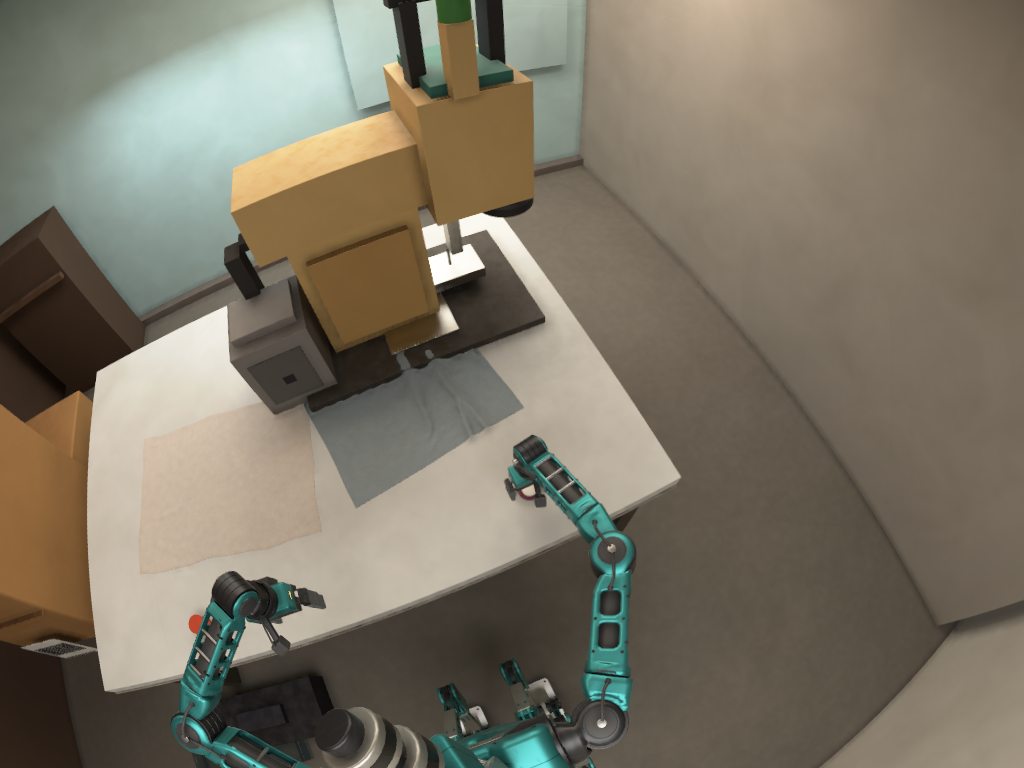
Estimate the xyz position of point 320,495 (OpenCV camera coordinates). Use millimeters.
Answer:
(-541, 315, 1267)

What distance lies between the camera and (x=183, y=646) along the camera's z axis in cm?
100.8

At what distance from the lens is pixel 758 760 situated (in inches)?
52.55

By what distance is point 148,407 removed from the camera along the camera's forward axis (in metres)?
1.447

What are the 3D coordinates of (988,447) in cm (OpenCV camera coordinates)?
(176.7, 23.5, 115.6)

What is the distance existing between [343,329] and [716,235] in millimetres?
1974

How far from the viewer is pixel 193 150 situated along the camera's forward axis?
6.861 ft

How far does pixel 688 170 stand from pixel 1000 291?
1.723 meters

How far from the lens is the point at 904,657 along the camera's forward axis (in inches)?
57.12

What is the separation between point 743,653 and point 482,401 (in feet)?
4.845

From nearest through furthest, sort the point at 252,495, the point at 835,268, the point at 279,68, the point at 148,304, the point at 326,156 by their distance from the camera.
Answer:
the point at 326,156, the point at 252,495, the point at 835,268, the point at 279,68, the point at 148,304

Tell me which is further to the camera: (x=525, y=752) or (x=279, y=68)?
(x=279, y=68)

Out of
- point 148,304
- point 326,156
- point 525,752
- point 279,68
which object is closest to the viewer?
point 525,752

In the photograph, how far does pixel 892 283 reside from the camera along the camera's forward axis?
142.4 cm

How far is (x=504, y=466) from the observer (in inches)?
51.28

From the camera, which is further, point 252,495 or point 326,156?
point 252,495

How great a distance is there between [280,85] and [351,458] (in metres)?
2.139

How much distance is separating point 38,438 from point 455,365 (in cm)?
171.5

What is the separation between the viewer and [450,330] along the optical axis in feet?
4.975

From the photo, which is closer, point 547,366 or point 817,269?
point 547,366

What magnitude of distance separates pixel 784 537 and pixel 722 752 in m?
0.974

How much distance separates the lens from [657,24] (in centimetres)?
194.4

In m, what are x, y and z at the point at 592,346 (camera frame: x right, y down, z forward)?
(0.255, -0.119, 1.510)
